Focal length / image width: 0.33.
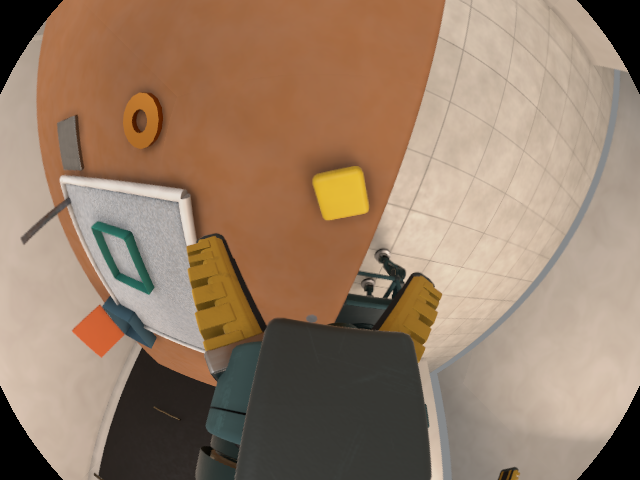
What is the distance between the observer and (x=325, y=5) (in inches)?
3.98

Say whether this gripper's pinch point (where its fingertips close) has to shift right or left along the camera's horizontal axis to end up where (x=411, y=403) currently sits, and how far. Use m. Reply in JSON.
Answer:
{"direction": "right", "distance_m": 0.018}

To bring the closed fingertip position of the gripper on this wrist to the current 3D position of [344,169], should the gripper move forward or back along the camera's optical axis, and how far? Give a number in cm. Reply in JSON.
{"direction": "forward", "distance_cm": 5.7}

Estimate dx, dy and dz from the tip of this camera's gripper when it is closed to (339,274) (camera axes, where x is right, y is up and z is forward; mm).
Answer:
(27, -26, 148)

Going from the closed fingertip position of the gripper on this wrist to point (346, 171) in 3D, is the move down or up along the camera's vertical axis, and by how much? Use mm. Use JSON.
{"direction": "up", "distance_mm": 81}

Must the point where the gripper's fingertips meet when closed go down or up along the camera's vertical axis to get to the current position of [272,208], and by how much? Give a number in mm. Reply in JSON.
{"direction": "up", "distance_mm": 54}

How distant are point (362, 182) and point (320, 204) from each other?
0.04 metres

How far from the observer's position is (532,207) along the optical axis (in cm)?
92.9

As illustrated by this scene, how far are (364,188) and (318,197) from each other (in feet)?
0.14

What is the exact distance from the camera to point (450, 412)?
1.95 meters

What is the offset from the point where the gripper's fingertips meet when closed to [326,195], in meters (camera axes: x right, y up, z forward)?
(0.008, 0.061, 0.065)

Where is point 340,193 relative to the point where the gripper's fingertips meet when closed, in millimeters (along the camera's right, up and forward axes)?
(21, 63, 63)

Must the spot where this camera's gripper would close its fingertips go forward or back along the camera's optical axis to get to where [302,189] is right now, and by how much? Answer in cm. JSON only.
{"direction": "forward", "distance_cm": 8.2}

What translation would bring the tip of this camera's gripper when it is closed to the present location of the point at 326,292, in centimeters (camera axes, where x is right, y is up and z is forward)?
(1.1, -5.6, 17.1)

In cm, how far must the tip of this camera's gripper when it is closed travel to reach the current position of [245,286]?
5.0

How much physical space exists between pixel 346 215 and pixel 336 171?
0.146ft

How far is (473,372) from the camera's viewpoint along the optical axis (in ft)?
6.32

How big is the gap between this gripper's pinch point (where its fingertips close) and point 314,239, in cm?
11.9

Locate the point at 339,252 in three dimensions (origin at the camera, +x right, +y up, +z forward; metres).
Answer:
(0.024, -0.015, 0.255)

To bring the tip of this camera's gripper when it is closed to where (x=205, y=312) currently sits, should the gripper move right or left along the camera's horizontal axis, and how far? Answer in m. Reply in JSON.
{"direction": "left", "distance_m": 0.044}
